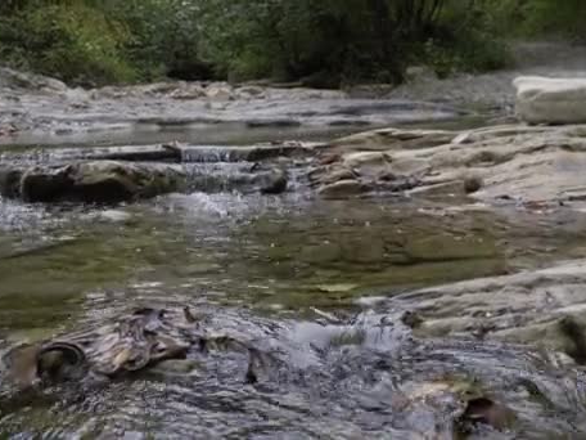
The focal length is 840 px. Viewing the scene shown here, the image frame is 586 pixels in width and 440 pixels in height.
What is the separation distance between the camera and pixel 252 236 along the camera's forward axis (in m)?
5.12

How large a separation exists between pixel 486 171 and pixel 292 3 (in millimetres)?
10488

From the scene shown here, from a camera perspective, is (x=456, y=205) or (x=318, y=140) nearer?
(x=456, y=205)

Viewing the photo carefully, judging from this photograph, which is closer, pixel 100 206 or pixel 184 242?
pixel 184 242

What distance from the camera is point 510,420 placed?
2437 mm

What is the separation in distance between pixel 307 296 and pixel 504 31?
54.8 feet

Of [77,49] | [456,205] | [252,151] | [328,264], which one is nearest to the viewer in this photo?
[328,264]

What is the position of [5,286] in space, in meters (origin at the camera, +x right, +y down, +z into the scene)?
(-1.31, 0.30, 3.82)

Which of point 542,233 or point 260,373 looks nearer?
point 260,373

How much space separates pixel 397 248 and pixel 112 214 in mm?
2299

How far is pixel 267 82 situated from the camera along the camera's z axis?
17.9 m

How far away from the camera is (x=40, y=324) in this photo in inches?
124

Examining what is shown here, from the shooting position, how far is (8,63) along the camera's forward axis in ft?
50.8

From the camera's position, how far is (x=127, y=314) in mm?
3173

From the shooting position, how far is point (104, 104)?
1327 centimetres

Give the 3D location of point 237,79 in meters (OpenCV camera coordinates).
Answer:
(-1.32, -3.33, 19.91)

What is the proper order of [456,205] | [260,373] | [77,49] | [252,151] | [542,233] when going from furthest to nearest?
[77,49]
[252,151]
[456,205]
[542,233]
[260,373]

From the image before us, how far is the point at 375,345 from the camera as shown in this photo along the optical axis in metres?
3.02

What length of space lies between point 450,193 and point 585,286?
332cm

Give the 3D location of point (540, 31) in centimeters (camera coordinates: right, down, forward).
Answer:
(616, -469, 2119)

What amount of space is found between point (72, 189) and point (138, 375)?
412cm

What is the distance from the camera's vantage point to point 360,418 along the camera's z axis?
2454 millimetres

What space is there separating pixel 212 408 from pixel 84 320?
90 cm
